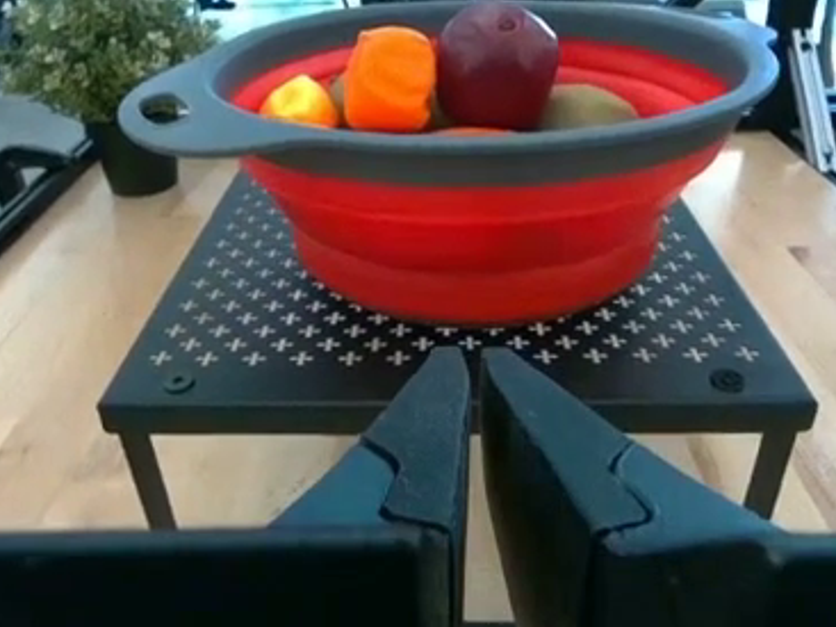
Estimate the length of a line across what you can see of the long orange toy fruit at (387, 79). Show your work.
True span ≈ 3.2 cm
Endpoints: (345, 79), (433, 79)
Apparent span = 433 - 345 = 88 px
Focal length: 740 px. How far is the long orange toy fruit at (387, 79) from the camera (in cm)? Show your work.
Depth = focal length * true span / apparent span = 740 * 3.2 / 88 = 26.9 cm
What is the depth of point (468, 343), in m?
0.248
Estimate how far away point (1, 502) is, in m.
0.371
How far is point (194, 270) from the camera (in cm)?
30.0
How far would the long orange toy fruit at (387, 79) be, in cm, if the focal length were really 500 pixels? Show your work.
Depth = focal length * true span / apparent span = 500 * 3.2 / 88 = 18.2 cm
